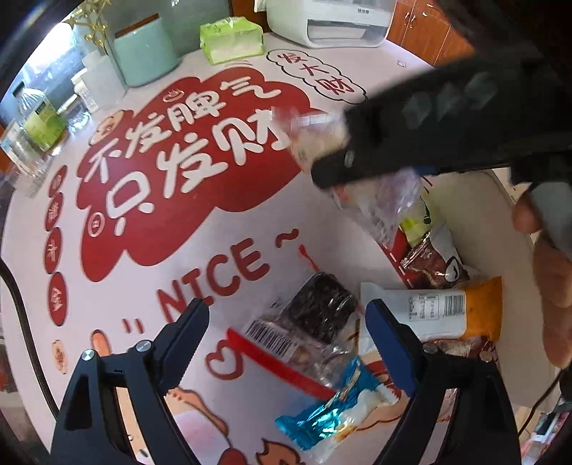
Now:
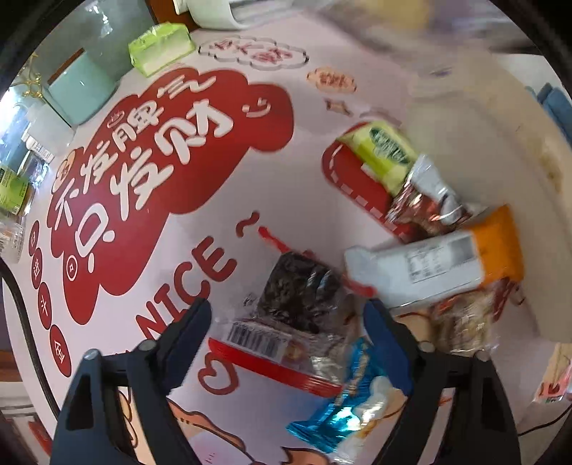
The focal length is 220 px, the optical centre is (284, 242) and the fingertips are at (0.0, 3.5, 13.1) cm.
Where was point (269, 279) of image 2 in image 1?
[299, 291]
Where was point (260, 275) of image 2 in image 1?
[291, 285]
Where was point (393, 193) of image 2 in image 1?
[412, 244]
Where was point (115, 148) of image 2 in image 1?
[169, 125]
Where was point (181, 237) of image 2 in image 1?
[222, 232]
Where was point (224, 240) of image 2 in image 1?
[263, 245]
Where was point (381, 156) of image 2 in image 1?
[409, 212]
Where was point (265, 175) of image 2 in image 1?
[312, 199]
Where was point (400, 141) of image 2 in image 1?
[427, 204]
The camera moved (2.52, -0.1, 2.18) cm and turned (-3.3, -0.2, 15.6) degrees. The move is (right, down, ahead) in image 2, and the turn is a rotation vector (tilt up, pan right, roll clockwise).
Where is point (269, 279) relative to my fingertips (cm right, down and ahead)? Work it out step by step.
Same point in image 1: (299, 291)
Lens distortion: small
Without the rotation = (299, 291) rotated by (3.3, 0.2, -15.6) degrees = (310, 272)
Disparity in x = 310 - 269 = 41 px
Pixels from centre = 310 - 284 = 26 px
Depth = (focal length · move right - pixels from centre · move ahead) / disparity = (220 · 2.52 - 26 · 2.18) / 41 = (554.4 - 56.68) / 41 = 497.72 / 41 = 12.1 cm
Right of the camera = (x - centre x) · depth / focal length = (269 - 284) · 12.1 / 220 = -0.8 cm
Down from the camera = (y - centre y) · depth / focal length = (279 - 242) · 12.1 / 220 = 2.0 cm
From the fingertips = (right, down, depth) - fingertips = (-0.8, 2.0, 12.1) - (0.0, 3.5, 13.1) = (-0.8, -1.5, -1.0) cm
Between the fingers? maybe
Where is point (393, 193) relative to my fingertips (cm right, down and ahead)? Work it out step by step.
Same point in image 1: (412, 244)
Lens distortion: too large to triangulate
Depth by eye ≈ 13.8 cm
Right of the camera ≈ 7.6 cm
Down from the camera ≈ -3.4 cm
From the fingertips = (right, down, depth) - fingertips = (7.6, -3.4, 13.8) - (0.0, 3.5, 13.1) = (7.6, -6.9, 0.7) cm
Between the fingers? no
